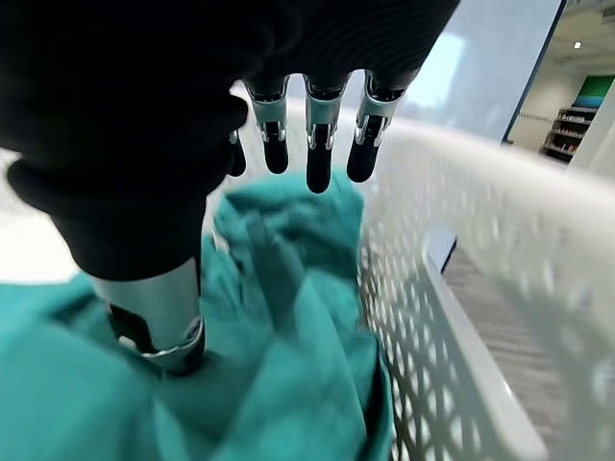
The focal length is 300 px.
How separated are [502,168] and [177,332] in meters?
0.120

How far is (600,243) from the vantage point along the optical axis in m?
0.067

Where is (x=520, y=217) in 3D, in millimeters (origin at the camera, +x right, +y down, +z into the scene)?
(77, -9, 102)

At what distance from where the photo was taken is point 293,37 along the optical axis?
6.5 cm

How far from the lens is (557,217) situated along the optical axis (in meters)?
0.087

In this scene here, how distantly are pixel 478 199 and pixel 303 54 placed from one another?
8.7 cm

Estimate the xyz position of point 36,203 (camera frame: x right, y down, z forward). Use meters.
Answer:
(-0.046, -0.008, 0.055)

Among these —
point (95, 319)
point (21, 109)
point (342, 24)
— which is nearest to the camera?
point (21, 109)

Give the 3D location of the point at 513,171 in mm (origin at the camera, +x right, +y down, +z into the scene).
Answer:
(74, -24, 101)

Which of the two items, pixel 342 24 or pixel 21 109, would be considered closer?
pixel 21 109

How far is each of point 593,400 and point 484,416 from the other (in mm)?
35

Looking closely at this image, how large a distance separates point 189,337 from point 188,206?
0.176 feet

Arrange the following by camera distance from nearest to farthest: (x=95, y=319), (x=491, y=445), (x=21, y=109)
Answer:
1. (x=21, y=109)
2. (x=491, y=445)
3. (x=95, y=319)

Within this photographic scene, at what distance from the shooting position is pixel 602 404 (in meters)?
0.068

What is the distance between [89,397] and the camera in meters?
0.085

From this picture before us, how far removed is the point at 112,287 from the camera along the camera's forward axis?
73 millimetres

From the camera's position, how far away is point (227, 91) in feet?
0.185

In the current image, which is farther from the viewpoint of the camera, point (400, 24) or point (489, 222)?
point (489, 222)

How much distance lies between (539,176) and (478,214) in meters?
0.027

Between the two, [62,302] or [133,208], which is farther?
[62,302]

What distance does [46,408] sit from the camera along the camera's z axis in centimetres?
8.2

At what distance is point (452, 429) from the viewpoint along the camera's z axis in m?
0.105
